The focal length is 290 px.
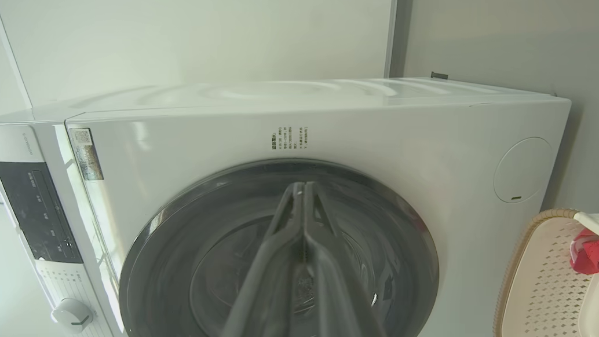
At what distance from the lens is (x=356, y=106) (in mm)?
398

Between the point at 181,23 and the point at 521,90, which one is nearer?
the point at 521,90

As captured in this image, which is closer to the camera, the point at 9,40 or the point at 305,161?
the point at 305,161

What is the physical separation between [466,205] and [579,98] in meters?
0.243

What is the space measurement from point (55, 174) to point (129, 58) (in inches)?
27.70

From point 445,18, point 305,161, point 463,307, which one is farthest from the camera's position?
point 445,18

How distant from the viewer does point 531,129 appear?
0.425 meters

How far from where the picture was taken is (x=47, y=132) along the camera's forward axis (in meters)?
0.397

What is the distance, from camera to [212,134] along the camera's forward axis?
1.249 ft

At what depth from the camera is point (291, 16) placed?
38.39 inches

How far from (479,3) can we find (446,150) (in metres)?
0.463

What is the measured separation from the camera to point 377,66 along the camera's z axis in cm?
106.3

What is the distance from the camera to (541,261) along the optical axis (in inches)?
15.50

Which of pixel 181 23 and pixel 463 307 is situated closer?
pixel 463 307

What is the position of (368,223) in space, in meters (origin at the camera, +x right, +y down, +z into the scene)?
(0.105, 0.084, 0.425)

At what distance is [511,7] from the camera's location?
21.47 inches

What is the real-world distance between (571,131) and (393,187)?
0.317m

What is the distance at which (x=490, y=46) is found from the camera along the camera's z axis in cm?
61.3

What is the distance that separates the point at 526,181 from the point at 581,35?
240mm

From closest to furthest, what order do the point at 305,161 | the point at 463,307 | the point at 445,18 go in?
the point at 305,161, the point at 463,307, the point at 445,18

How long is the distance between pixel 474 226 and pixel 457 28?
0.554m

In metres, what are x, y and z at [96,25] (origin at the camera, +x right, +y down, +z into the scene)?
(-0.636, -0.448, 0.928)

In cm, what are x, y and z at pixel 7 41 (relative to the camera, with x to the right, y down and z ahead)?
(-91.5, -39.9, 91.1)
